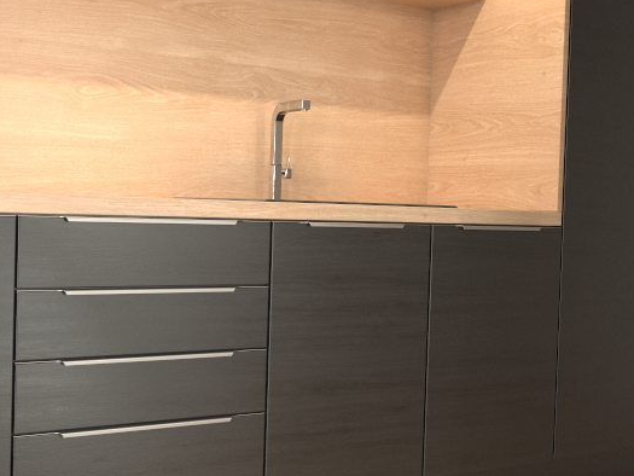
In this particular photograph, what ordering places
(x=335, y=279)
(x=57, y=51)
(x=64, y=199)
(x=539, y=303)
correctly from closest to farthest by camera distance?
(x=64, y=199), (x=335, y=279), (x=57, y=51), (x=539, y=303)

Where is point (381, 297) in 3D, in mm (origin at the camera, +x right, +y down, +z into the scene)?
(166, 155, 2774)

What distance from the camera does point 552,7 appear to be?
3.15 meters

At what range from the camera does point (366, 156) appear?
347cm

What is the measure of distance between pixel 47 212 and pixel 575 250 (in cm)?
162

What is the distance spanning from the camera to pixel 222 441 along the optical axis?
2.53 m

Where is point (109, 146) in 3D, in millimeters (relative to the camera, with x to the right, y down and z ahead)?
(-575, -252, 2969)

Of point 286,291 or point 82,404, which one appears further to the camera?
point 286,291

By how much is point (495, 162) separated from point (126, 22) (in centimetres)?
120

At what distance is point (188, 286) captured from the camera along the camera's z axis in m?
2.49

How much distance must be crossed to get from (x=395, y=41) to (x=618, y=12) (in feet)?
2.33

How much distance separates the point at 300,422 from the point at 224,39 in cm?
118

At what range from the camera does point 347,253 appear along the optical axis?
8.88 ft

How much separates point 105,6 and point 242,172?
2.04 ft

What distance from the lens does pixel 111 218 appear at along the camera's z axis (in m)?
2.34

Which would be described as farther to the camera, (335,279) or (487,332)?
(487,332)

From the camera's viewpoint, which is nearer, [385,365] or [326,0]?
[385,365]

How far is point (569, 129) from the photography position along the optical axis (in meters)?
3.14

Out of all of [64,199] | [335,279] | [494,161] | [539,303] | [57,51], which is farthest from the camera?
[494,161]

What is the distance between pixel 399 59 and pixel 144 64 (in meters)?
0.91

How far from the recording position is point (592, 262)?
3216 mm

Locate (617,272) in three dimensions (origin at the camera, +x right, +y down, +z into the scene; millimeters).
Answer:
(923, 106, 3283)

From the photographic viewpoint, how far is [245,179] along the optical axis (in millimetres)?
3217
